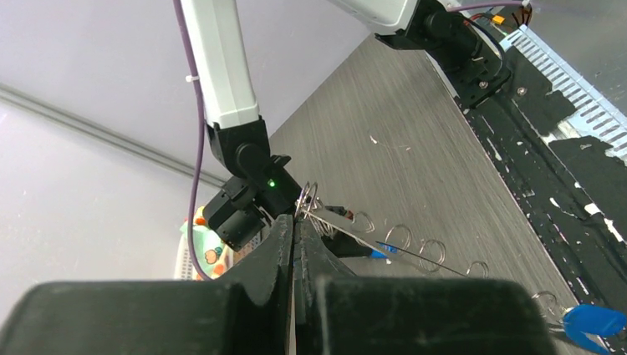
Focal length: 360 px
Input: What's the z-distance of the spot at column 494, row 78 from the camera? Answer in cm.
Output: Approx. 50.3 centimeters.
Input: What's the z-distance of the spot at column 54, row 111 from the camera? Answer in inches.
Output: Approx. 35.1 inches.
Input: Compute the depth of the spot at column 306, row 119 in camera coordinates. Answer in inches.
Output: Approx. 35.0 inches.
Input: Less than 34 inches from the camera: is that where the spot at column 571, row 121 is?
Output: Yep.
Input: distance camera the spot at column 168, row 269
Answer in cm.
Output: Approx. 88.5 centimeters.
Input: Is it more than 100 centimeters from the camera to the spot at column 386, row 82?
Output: Nope.
